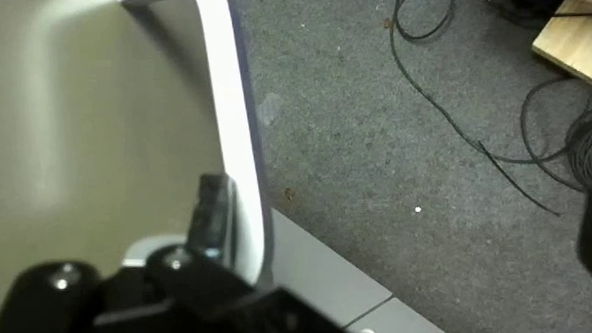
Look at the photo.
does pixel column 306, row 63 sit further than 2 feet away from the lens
yes
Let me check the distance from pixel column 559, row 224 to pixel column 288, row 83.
2 feet
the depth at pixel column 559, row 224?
4 feet
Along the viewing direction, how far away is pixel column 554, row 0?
4 feet
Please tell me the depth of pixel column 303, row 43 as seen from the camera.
5 feet
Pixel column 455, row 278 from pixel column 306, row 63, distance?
2 feet
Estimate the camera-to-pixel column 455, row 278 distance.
4 feet
